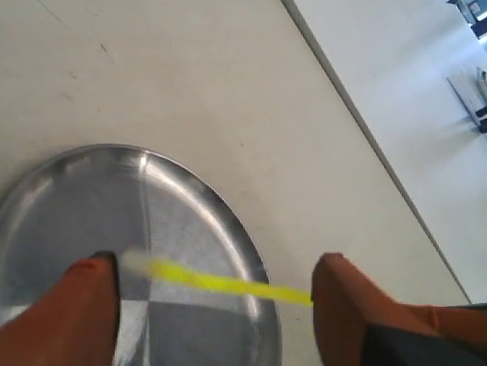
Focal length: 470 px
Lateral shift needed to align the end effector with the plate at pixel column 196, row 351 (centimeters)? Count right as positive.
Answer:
-1.8
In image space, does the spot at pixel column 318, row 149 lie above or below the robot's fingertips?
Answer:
above
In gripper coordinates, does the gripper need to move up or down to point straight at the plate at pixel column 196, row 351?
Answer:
down
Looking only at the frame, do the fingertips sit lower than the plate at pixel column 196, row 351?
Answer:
no
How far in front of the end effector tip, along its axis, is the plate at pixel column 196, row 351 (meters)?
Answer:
0.210
